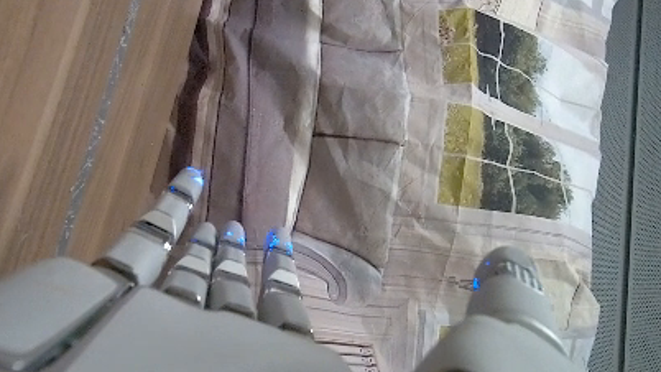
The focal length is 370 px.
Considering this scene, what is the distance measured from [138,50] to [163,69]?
115 mm

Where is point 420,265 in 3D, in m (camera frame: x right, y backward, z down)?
(0.141, -0.621, 0.123)

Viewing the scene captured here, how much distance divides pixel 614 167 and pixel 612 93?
33.5 centimetres

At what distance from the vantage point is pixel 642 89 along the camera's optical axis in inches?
67.77

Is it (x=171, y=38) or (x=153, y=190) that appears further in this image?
(x=153, y=190)

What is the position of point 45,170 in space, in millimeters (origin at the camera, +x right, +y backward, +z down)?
(-182, -211, -10)

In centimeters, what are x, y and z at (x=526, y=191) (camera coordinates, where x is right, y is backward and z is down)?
(31.2, -66.2, 1.3)

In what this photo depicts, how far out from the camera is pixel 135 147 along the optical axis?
1.327ft

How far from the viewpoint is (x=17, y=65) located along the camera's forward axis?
0.546 feet

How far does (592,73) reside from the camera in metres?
0.89

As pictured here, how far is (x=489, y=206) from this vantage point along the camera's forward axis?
2.072ft

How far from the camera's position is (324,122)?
24.24 inches

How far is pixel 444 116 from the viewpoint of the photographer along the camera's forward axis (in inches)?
25.06

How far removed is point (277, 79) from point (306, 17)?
122 mm

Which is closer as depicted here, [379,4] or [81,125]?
[81,125]

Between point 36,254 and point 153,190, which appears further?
point 153,190

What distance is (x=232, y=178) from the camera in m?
0.54

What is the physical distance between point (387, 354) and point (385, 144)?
1.029 ft

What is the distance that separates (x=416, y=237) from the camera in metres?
0.61

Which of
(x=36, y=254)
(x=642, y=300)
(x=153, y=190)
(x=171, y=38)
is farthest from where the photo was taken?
(x=642, y=300)

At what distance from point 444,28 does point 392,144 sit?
23.1 cm

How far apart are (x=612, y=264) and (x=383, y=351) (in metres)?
1.25

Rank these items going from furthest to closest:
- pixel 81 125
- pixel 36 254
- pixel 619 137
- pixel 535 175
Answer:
pixel 619 137, pixel 535 175, pixel 81 125, pixel 36 254
